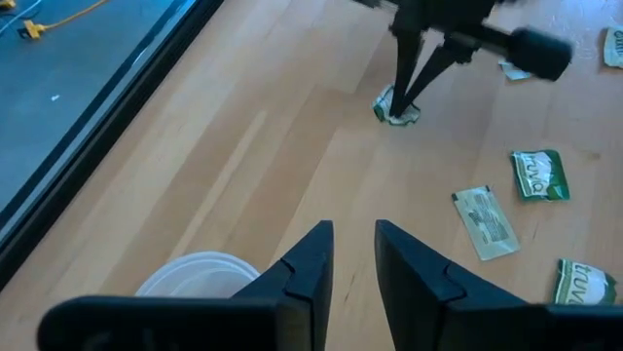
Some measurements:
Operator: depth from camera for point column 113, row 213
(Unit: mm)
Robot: 329 millimetres
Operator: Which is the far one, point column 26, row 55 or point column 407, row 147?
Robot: Point column 26, row 55
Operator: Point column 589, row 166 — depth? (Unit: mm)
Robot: 280 millimetres
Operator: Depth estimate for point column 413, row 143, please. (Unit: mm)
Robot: 314 millimetres
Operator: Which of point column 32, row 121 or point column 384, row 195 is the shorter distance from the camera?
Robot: Point column 384, row 195
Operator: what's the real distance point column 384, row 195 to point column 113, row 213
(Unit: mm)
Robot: 279 millimetres
